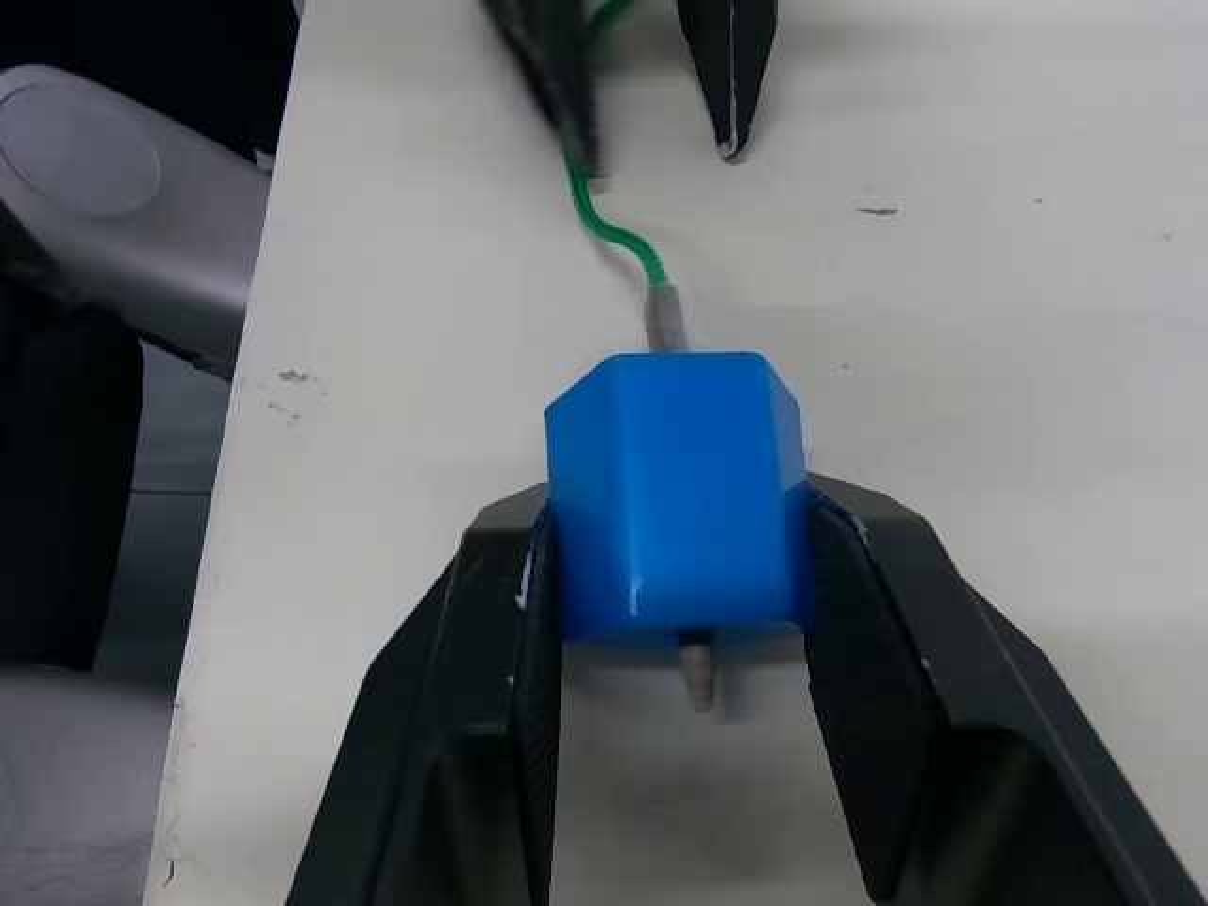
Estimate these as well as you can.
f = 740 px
**Question:** Need depth of the blue block from the camera.
**Answer:** Approx. 7.8 centimeters.

**Question:** Give me the width of the blue block, please.
**Answer:** Approx. 3.0 centimeters.

